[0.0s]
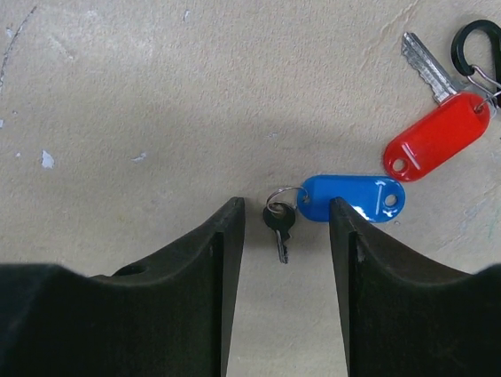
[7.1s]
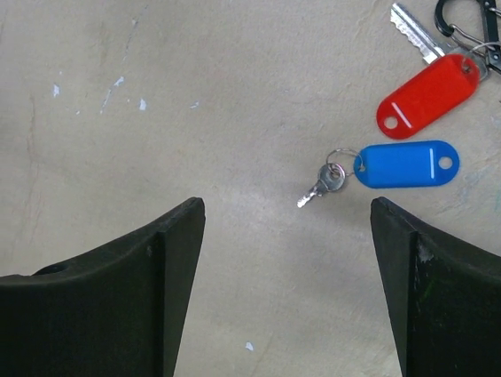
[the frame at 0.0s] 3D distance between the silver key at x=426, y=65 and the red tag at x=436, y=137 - 3 centimeters
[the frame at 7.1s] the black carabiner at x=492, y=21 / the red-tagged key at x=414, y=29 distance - 3 centimeters
